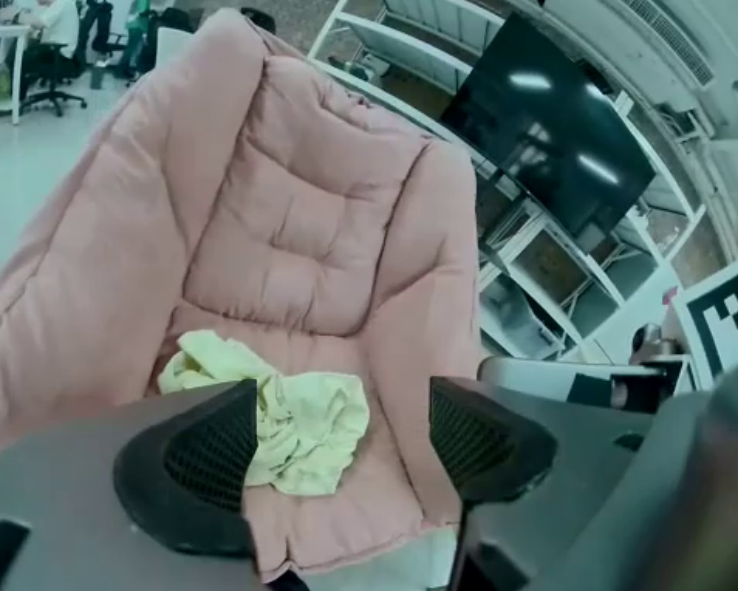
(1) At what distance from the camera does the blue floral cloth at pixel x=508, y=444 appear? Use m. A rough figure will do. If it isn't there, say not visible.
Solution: not visible
(2) The cloth at pixel x=285, y=421 or the spot at pixel x=531, y=257, farther from camera? If it isn't there, say not visible.
Solution: spot at pixel x=531, y=257
